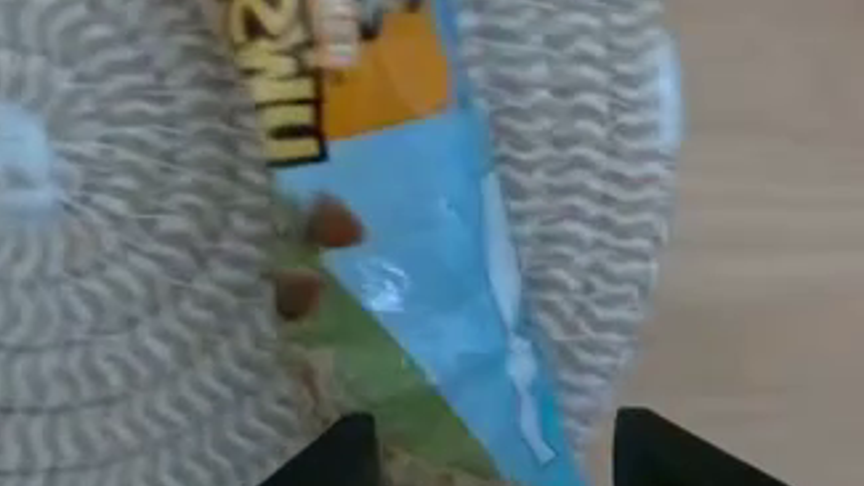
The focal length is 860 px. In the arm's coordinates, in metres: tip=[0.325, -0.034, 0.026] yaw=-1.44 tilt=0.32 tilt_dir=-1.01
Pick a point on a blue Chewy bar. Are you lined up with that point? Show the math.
Blue Chewy bar: pixel (389, 250)
Where the gripper would land: (481, 428)
Offset right in the image ≈ -0.011 m
Offset up in the image ≈ 0.024 m
Image right, in the arm's axes = (cos(yaw), sin(yaw)) = (cos(-1.44), sin(-1.44)) = (0.130, -0.991)
Image up, in the arm's axes = (-sin(yaw), cos(yaw)) = (0.991, 0.130)
Move = offset right × image right + offset up × image up = -0.011 × (0.130, -0.991) + 0.024 × (0.991, 0.130) = (0.022, 0.014) m
New position = tip + move = (0.325, -0.034) + (0.022, 0.014) = (0.347, -0.020) m
Length of the move = √(0.022² + 0.014²) = 0.026 m
Lined up (within 0.02 m)? 0.026 ≥ 0.02, so no
